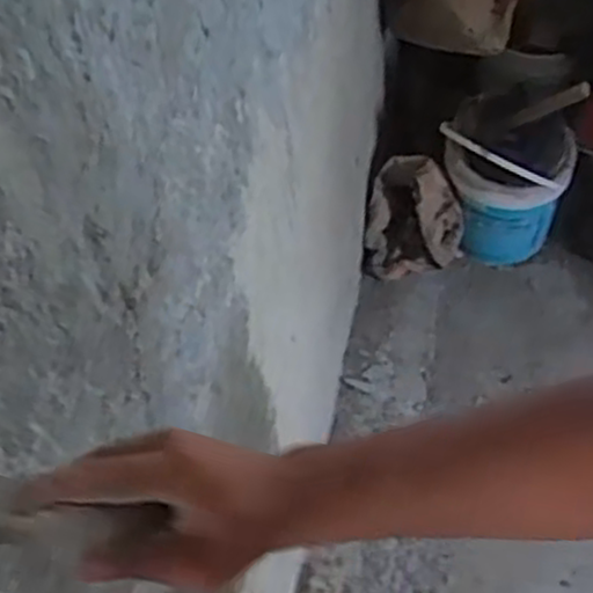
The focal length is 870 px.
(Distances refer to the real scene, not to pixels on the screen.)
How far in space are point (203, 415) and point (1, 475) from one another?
0.396 m

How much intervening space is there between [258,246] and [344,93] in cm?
48.6

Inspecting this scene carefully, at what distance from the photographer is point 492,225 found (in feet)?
5.974

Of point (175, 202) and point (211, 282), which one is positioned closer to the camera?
point (175, 202)

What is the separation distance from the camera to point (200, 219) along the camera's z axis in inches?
34.60

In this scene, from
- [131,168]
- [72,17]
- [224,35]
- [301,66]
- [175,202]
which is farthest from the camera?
[301,66]

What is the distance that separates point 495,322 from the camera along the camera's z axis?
1.859m

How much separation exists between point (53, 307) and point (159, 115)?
22.5cm

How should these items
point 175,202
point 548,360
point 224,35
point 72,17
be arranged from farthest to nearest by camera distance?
point 548,360, point 224,35, point 175,202, point 72,17

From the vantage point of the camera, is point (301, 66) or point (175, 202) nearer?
point (175, 202)

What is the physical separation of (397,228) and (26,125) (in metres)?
1.388

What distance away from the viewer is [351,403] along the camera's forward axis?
5.680ft

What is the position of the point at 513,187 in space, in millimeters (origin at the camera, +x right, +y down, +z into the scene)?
(444, -223, 1744)

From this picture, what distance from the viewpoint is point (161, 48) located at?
747 millimetres

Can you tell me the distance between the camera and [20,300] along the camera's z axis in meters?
0.569

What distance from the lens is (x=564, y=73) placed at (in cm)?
176.6

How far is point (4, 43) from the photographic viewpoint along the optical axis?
0.531 meters

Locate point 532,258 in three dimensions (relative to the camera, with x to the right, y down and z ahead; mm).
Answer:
(534, -85, 1932)

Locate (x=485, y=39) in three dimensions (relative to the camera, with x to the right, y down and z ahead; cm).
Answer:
(38.4, -51.9, 173.7)

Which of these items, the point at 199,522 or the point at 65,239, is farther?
the point at 65,239

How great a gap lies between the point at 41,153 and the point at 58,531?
25.2 centimetres

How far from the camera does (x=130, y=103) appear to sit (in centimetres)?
70.1

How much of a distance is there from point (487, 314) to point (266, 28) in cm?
101.4
